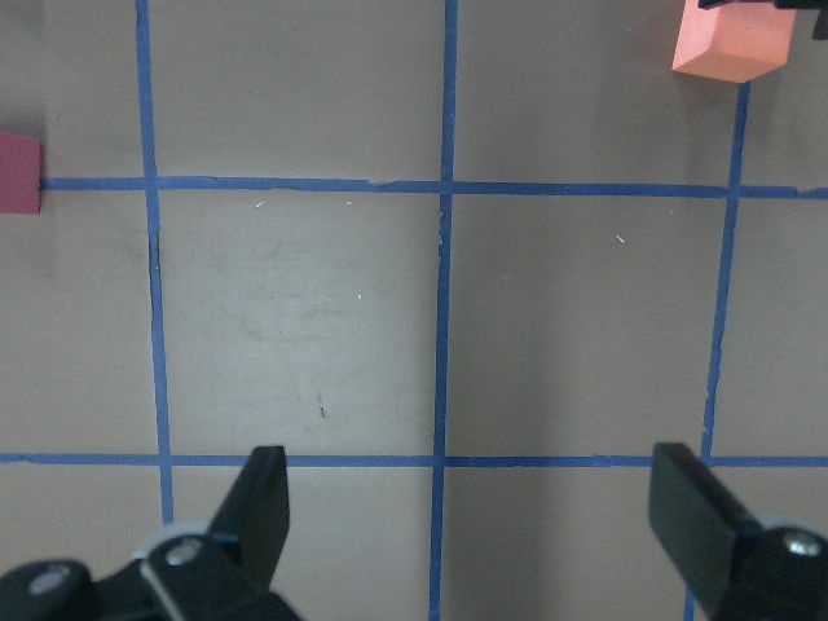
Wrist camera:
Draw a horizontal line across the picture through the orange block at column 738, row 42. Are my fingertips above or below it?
In the picture, the fingertips are below the orange block at column 738, row 42.

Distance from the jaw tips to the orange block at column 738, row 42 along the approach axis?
Around 31.5cm forward.

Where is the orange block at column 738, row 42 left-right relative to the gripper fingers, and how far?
About 20.4cm right, I think.

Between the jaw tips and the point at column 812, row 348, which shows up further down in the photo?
In the photo, the jaw tips appear further down.

